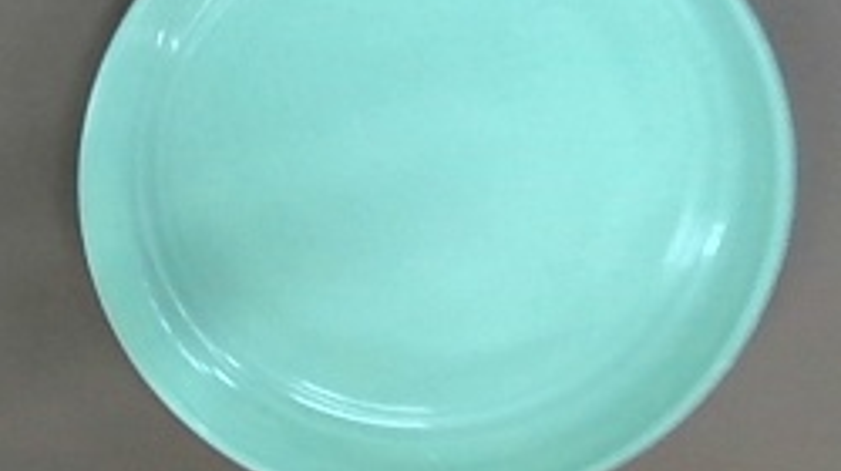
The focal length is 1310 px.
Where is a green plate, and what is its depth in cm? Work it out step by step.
Pixel: (439, 156)
Edge pixels: (82, 178), (792, 178)
Apparent span = 792 - 82 = 710 px
Physical span: about 19.6 cm
Depth = focal length * physical span / apparent span = 1310 * 19.6 / 710 = 36.2 cm
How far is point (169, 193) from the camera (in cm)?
37.9
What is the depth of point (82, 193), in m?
0.359
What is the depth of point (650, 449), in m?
0.408
